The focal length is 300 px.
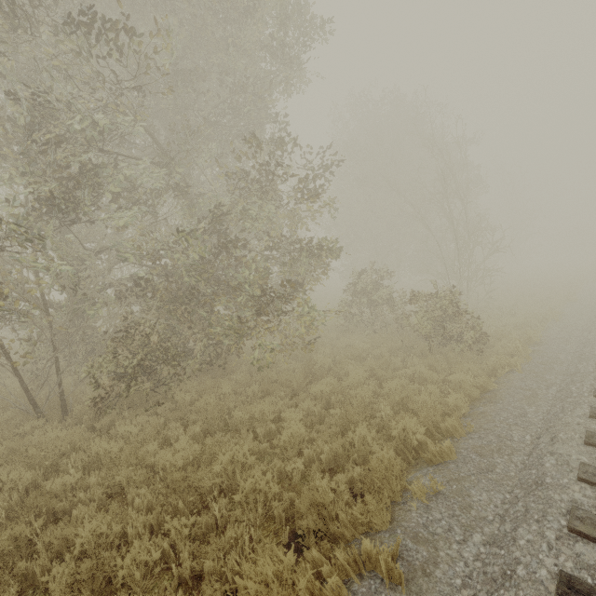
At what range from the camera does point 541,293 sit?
723 inches

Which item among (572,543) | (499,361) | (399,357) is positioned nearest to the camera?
(572,543)

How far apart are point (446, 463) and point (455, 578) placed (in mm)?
1857

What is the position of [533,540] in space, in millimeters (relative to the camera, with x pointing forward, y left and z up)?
(3125, -2466, -2544)

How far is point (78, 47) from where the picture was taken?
5.41 m

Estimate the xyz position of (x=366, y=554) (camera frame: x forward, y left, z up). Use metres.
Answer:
(3.11, -0.72, -2.68)

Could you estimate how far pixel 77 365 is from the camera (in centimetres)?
989

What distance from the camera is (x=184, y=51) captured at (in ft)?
29.9

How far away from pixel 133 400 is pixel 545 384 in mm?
10105

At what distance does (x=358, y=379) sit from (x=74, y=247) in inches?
340

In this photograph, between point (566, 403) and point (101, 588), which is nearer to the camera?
point (101, 588)

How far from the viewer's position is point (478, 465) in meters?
4.44

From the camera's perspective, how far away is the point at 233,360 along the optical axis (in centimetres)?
1056

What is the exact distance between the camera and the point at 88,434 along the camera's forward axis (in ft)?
21.7

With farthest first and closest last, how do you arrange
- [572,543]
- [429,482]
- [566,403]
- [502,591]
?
[566,403]
[429,482]
[572,543]
[502,591]

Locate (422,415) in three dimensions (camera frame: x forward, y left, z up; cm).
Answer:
(575, -240, -227)

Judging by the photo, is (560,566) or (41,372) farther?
(41,372)

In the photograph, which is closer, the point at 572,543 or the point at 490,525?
the point at 572,543

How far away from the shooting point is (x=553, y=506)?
349 cm

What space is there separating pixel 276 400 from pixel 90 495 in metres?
3.86

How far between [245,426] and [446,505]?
3.80m

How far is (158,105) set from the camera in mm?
10461

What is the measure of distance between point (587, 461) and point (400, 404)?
315cm
